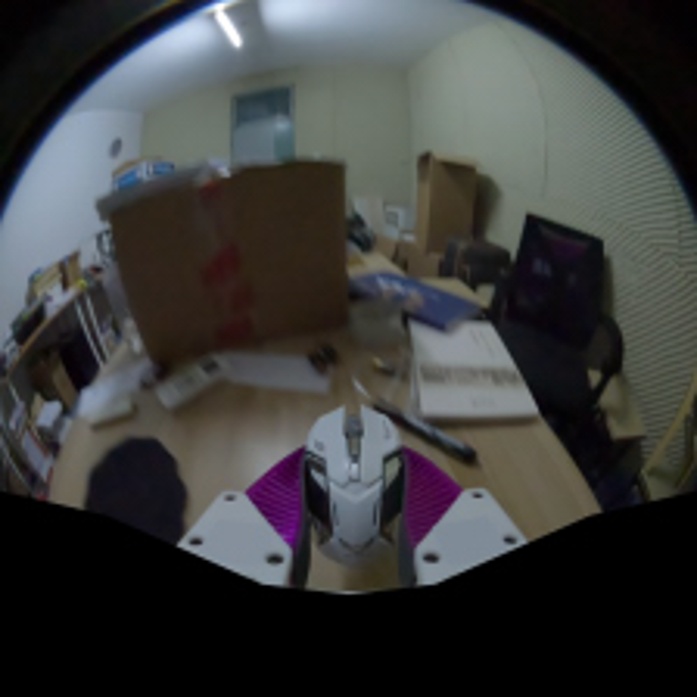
nearer of pixel (539, 521) and pixel (303, 244) - Pixel (539, 521)
farther object (pixel (216, 334) | pixel (234, 157)) - Pixel (234, 157)
distance pixel (216, 334) to pixel (424, 141) - 3404 millimeters
farther of pixel (353, 132) and pixel (325, 328) - Pixel (353, 132)
camera-to-pixel (424, 141) distance - 2482 millimeters
est. distance pixel (325, 328) to pixel (234, 157) - 3770 millimeters
